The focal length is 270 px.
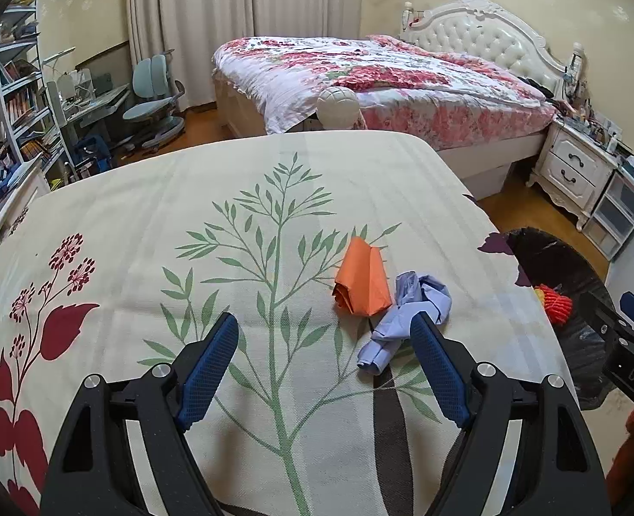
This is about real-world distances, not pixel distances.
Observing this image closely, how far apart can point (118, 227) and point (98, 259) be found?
1.64 inches

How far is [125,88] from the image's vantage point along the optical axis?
152.4cm

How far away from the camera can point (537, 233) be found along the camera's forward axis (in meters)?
0.297

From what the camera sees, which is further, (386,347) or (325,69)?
(325,69)

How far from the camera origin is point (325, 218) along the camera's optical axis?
21.3 centimetres

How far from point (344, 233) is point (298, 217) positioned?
40 mm

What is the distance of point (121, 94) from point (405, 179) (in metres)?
2.467

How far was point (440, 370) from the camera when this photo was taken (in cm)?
8.3

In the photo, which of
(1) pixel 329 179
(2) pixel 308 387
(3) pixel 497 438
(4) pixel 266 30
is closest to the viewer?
(3) pixel 497 438

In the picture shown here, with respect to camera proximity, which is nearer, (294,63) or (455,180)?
(455,180)

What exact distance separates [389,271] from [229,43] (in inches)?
77.89

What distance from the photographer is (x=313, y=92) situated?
20.11 inches

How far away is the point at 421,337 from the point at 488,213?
4.665 feet

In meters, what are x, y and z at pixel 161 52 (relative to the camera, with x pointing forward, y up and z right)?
(1.603, 1.879, -1.483)

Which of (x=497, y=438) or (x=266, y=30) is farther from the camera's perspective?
(x=266, y=30)

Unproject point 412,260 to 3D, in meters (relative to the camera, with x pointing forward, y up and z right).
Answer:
(0.185, -0.002, 0.069)

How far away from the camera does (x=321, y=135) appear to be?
0.321m

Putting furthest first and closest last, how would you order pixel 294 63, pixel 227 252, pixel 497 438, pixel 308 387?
pixel 294 63 > pixel 227 252 > pixel 308 387 > pixel 497 438

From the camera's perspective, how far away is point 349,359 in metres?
0.139

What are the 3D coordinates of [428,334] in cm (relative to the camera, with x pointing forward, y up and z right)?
(9.8, -3.1, 4.5)

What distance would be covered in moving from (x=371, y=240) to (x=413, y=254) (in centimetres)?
3.3

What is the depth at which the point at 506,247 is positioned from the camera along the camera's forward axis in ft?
0.649

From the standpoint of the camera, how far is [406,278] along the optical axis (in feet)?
0.478
